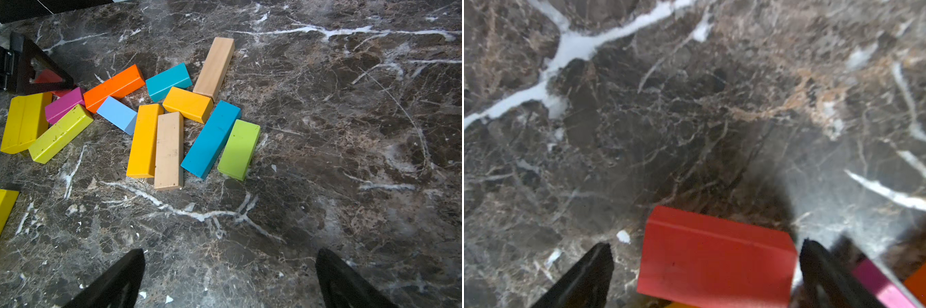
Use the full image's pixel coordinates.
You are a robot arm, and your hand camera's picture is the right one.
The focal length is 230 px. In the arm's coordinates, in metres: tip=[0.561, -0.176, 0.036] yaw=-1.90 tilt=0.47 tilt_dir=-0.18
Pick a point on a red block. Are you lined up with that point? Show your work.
Red block: pixel (716, 264)
Spot straight below the gripper: (703, 251)
Error right in the picture: about 0.006 m
Error up in the picture: about -0.003 m
Picture right, in the arm's axes = (cos(yaw), sin(yaw)) = (cos(-1.90), sin(-1.90)) = (-0.323, -0.946)
Picture up, in the arm's axes = (-sin(yaw), cos(yaw)) = (0.946, -0.323)
Move = error right * picture right + error up * picture up = 0.006 * (-0.323, -0.946) + (-0.003) * (0.946, -0.323) = (-0.005, -0.005) m
Goal = tip + move = (0.561, -0.176) + (-0.005, -0.005) = (0.556, -0.181) m
Distance to move = sqrt((-0.005)^2 + (-0.005)^2) = 0.007 m
Lined up (within 0.02 m)? 0.007 < 0.02, so yes
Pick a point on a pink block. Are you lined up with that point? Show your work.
Pink block: pixel (884, 291)
Spot straight below the gripper: (703, 251)
Error right in the picture: about 0.069 m
Error up in the picture: about -0.009 m
Picture right, in the arm's axes = (cos(yaw), sin(yaw)) = (cos(-1.90), sin(-1.90)) = (-0.323, -0.946)
Picture up, in the arm's axes = (-sin(yaw), cos(yaw)) = (0.946, -0.323)
Move = error right * picture right + error up * picture up = 0.069 * (-0.323, -0.946) + (-0.009) * (0.946, -0.323) = (-0.031, -0.062) m
Goal = tip + move = (0.561, -0.176) + (-0.031, -0.062) = (0.530, -0.238) m
Distance to move = sqrt((-0.031)^2 + (-0.062)^2) = 0.069 m
Lined up (within 0.02 m)? 0.069 >= 0.02, so no
